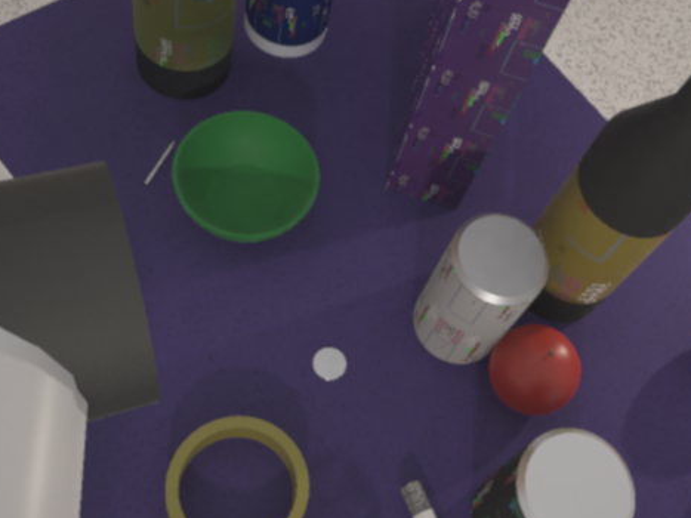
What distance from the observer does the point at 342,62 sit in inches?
32.27

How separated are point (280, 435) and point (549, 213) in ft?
0.782

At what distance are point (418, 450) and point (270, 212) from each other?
0.209 meters

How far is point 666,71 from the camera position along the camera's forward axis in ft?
6.387

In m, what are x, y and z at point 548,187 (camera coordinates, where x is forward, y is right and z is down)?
(0.799, 0.167, -0.059)

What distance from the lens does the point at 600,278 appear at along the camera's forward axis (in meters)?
0.671

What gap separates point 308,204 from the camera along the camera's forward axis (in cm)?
71.2

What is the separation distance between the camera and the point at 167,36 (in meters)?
0.708

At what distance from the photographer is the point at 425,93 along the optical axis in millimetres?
652

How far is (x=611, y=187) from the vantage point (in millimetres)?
587

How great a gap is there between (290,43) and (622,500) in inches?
17.28

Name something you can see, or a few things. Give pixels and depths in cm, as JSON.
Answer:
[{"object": "can", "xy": [480, 287], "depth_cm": 61.3}, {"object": "bowl", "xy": [246, 175], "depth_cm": 75.6}]

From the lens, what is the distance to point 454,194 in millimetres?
755

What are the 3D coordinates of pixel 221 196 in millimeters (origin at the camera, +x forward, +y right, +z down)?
(745, -95, -48)
